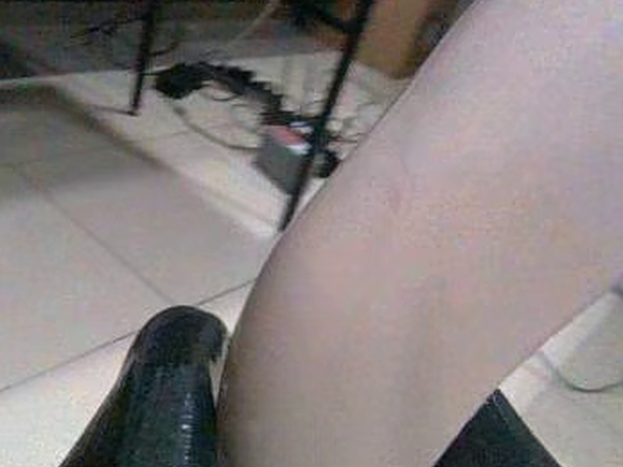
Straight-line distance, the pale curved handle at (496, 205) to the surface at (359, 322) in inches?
0.6 inches
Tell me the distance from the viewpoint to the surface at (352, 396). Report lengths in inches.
2.4 inches
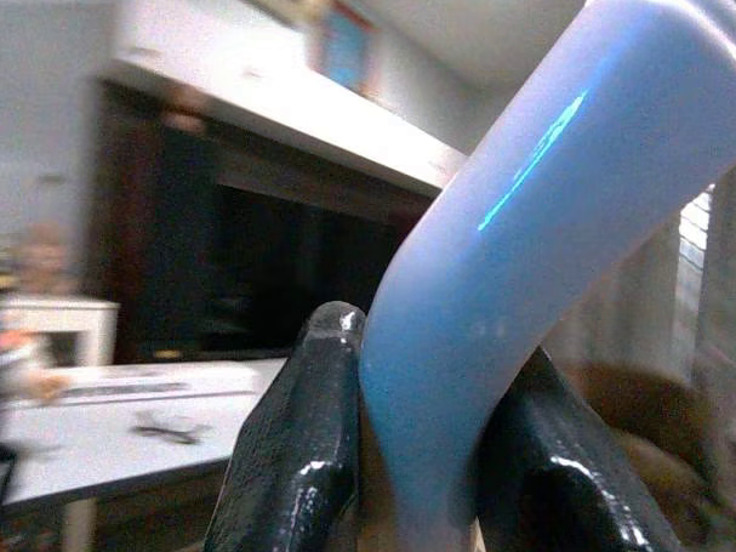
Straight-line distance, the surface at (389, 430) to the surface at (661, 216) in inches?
1.7 inches
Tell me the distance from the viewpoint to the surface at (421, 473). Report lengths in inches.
2.6 inches
